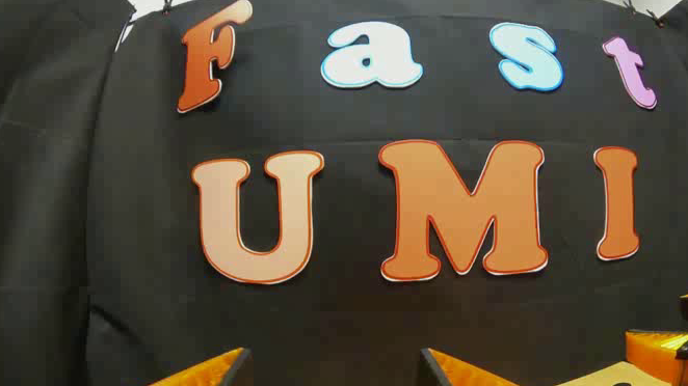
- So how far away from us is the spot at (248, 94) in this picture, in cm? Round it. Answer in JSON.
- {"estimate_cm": 74}
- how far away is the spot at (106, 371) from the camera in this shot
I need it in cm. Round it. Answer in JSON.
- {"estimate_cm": 57}
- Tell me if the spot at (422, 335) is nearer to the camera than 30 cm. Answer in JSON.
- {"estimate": false}
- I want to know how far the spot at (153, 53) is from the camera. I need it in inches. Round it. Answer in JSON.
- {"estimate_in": 32}
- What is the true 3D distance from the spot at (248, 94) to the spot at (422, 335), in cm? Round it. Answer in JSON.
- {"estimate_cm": 75}
